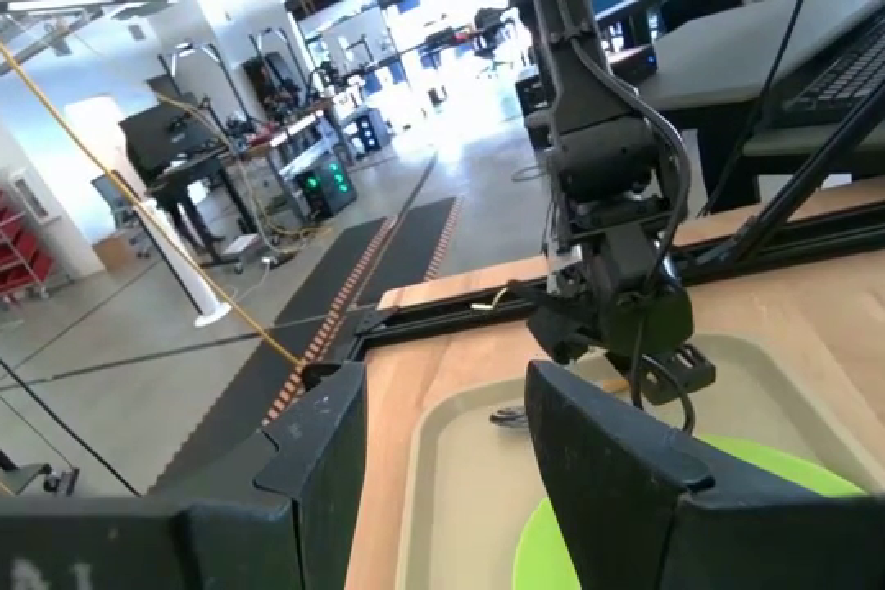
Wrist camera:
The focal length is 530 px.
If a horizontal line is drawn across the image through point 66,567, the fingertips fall above it.
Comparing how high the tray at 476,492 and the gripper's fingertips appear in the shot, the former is lower.
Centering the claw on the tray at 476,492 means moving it 63 millimeters to the right and 286 millimeters down.
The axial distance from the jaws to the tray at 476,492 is 312 millimeters.
